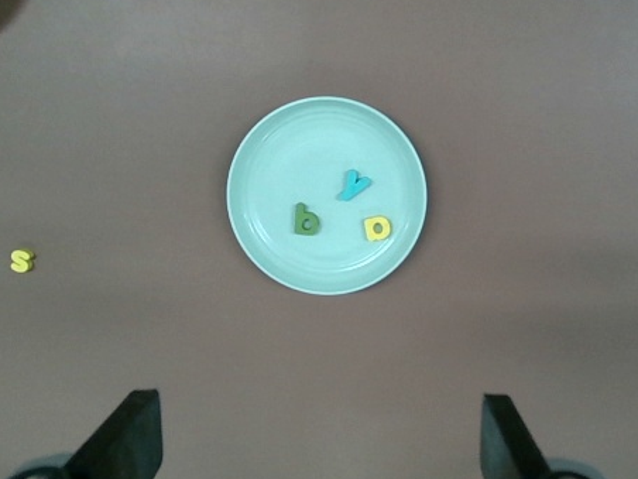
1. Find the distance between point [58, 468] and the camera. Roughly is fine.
~119 millimetres
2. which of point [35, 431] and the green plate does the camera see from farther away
point [35, 431]
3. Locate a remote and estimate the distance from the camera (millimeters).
not in this picture
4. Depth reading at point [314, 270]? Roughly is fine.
~577 millimetres
